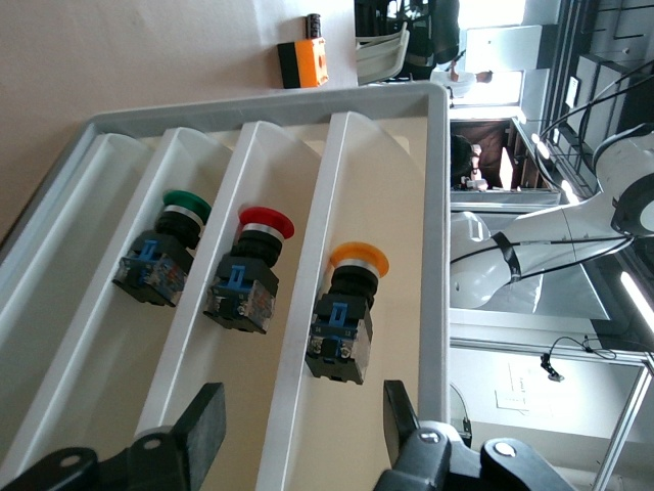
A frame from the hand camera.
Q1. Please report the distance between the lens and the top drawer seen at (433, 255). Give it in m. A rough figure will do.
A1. Close to 0.19 m.

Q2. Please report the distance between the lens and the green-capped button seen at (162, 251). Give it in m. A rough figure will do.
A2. Close to 0.26 m.

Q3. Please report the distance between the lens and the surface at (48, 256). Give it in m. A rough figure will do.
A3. Close to 0.27 m.

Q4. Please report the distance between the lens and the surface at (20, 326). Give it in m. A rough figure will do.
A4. Close to 0.25 m.

